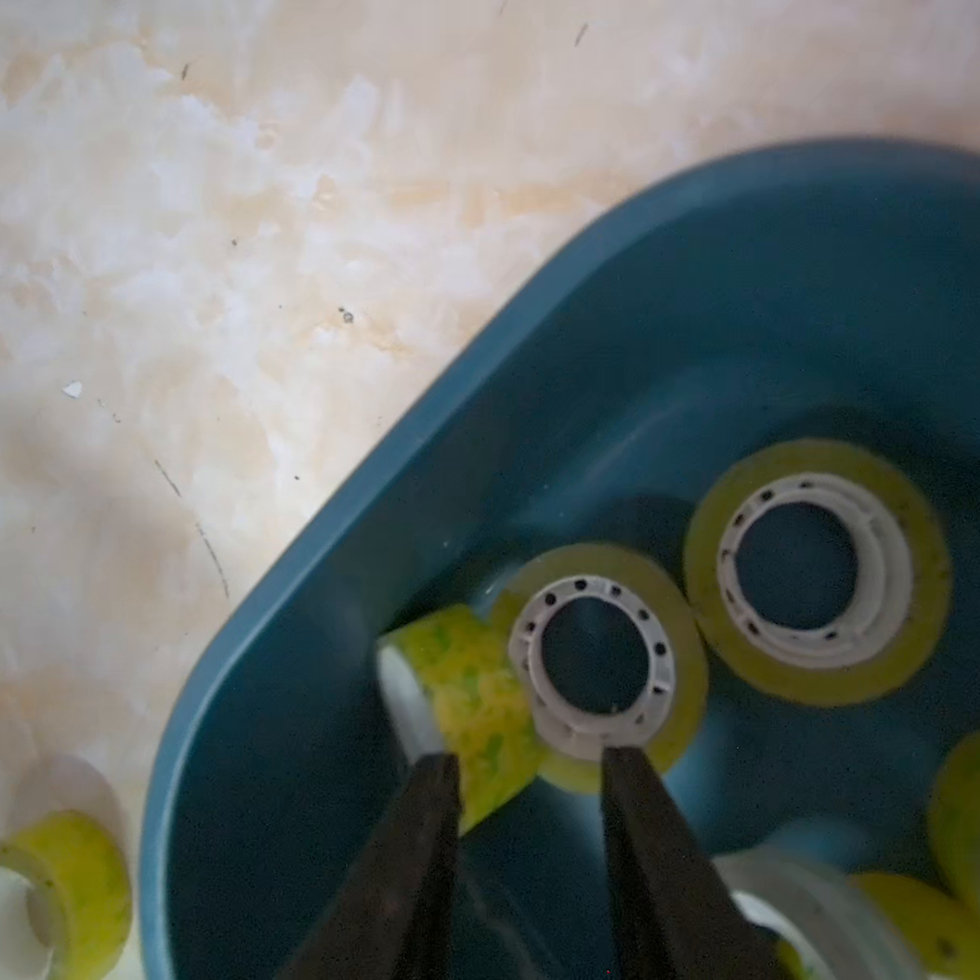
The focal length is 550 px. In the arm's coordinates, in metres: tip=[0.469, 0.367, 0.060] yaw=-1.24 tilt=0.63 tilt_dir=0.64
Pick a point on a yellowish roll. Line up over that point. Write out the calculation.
Yellowish roll: pixel (456, 702)
Going straight down, the gripper lands at: (542, 759)
Gap right in the picture ≈ -0.016 m
Gap up in the picture ≈ 0.013 m
Picture right, in the arm's axes = (cos(yaw), sin(yaw)) = (cos(-1.24), sin(-1.24)) = (0.325, -0.946)
Picture up, in the arm's axes = (-sin(yaw), cos(yaw)) = (0.946, 0.325)
Move = gap right * picture right + gap up * picture up = -0.016 * (0.325, -0.946) + 0.013 * (0.946, 0.325) = (0.007, 0.019) m
Target = tip + move = (0.469, 0.367) + (0.007, 0.019) = (0.476, 0.386) m
Length of the move = sqrt(0.007^2 + 0.019^2) = 0.02025 m
Lined up before the move (within 0.02 m)? 0.02025 >= 0.02, so no
